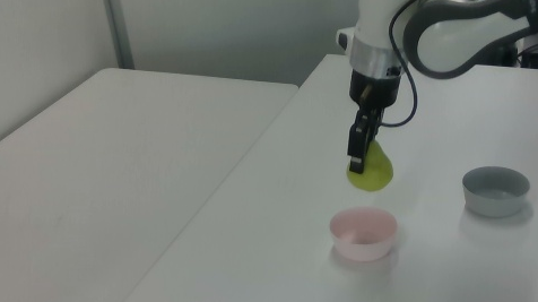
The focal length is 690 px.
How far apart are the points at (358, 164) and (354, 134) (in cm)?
7.6
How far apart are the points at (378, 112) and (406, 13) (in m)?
0.188
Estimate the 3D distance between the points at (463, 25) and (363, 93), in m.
0.219
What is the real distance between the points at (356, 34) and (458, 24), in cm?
18.4
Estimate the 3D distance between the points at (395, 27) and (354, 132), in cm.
16.6
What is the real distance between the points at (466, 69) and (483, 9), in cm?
7.8
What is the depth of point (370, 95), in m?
1.029
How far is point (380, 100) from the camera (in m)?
1.032
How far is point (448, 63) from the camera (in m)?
0.868
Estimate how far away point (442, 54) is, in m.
0.861
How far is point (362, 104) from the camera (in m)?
1.043
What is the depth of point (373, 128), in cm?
107.7
